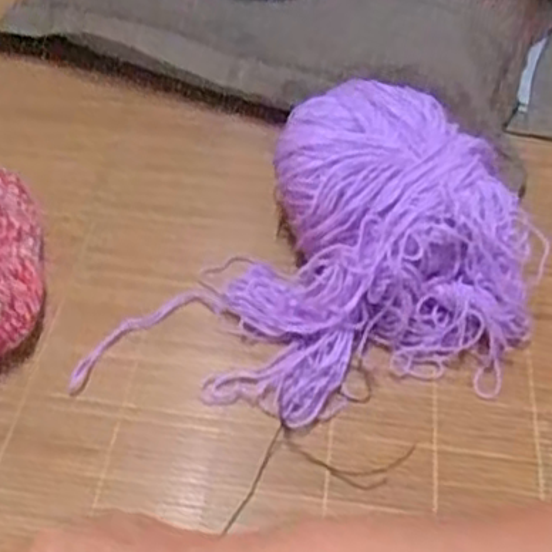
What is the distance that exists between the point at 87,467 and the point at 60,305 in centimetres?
11.4

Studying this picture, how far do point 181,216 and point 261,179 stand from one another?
66 mm

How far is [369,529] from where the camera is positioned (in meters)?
0.314

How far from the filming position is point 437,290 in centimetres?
53.8

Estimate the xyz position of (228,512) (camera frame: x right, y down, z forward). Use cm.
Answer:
(-2.6, 12.7, 48.0)

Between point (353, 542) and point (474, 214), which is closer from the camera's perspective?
point (353, 542)

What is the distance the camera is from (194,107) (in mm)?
688

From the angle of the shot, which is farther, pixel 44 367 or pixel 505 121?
pixel 505 121

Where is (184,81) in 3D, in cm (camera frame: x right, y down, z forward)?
(-7.5, -15.9, 68.9)

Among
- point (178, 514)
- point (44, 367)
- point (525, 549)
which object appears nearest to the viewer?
point (525, 549)

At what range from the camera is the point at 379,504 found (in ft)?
1.607

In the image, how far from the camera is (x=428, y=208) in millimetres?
523

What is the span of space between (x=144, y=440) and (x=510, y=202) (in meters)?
0.271

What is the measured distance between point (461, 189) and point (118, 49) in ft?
1.067

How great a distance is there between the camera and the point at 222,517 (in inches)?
18.83

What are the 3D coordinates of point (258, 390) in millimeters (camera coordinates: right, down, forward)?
(-11, 68, 526)

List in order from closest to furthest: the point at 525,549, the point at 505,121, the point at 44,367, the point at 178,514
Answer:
1. the point at 525,549
2. the point at 178,514
3. the point at 44,367
4. the point at 505,121

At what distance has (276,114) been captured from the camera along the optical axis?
68.6 centimetres

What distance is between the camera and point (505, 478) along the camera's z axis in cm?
50.3

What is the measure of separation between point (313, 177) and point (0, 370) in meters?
0.229

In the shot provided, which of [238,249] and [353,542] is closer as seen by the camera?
[353,542]

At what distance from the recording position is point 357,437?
0.511 m

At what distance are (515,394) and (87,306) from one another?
275 mm
